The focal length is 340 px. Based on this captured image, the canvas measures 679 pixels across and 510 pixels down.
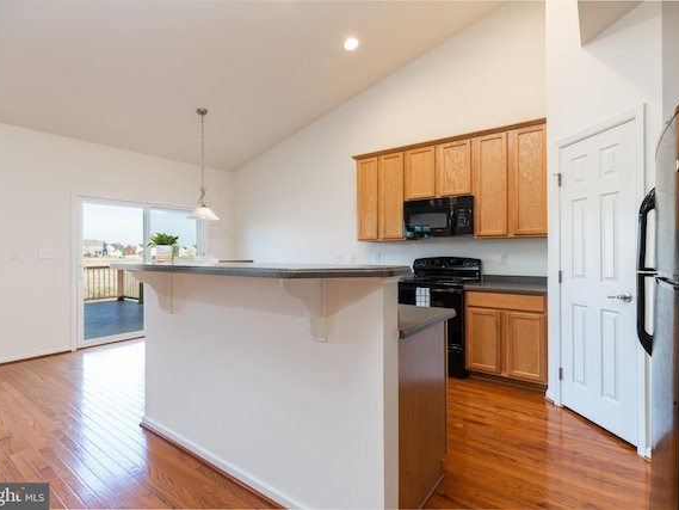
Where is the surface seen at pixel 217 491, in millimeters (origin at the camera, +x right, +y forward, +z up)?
(-609, 1741, -1188)

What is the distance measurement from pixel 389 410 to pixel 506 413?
173cm

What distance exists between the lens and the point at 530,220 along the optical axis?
318cm

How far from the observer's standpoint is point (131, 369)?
374 cm

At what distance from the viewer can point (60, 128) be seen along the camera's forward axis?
13.7 ft

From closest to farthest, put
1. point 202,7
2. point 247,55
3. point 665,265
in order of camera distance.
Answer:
point 665,265
point 202,7
point 247,55

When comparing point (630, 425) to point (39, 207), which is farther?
point (39, 207)

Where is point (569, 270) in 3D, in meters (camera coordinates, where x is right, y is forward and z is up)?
(1.78, 2.60, -0.12)

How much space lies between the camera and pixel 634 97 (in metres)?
2.05

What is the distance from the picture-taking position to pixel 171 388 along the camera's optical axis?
2222 mm

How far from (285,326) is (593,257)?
2211mm

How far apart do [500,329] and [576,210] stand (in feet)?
3.93

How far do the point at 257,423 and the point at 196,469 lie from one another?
55 centimetres

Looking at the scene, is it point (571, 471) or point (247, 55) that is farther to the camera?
point (247, 55)

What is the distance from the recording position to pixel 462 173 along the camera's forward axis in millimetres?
3573

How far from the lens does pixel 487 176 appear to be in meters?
3.39

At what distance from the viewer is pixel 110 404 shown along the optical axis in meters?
2.84

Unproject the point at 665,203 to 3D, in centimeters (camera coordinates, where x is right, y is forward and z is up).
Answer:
(91, 93, 14)

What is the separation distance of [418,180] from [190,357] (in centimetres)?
296

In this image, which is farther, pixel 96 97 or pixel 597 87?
pixel 96 97

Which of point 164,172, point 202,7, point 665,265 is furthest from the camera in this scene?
point 164,172

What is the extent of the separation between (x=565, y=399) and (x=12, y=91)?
5.78 meters

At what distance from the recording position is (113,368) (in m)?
3.77
